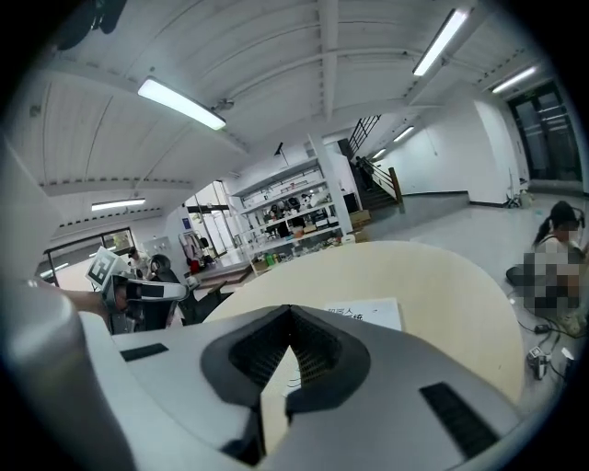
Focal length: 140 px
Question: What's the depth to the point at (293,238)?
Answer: 2.57 m

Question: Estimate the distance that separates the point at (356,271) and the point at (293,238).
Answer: 2.09 m

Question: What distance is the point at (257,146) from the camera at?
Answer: 2.76 m

